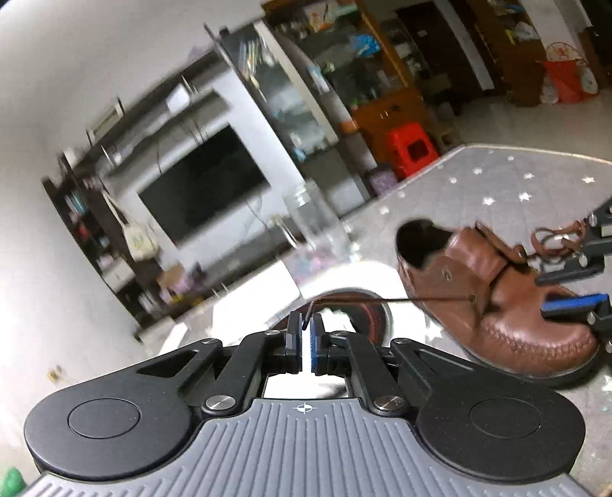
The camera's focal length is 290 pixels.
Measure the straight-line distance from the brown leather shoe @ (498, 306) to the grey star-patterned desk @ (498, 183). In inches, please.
13.7 inches
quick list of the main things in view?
Shoe, laces, starry table, grippers, TV, shelves, cabinet, red stool
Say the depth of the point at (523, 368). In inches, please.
5.9 inches
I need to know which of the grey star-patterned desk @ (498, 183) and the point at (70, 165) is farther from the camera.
the point at (70, 165)
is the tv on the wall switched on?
No, screen is dark
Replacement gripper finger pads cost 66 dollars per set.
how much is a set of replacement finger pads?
A set costs 66 dollars.
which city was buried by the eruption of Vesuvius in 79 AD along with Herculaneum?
Pompeii was buried by that eruption.
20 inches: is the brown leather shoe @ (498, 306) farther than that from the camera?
no
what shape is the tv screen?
The TV screen is rectangular.
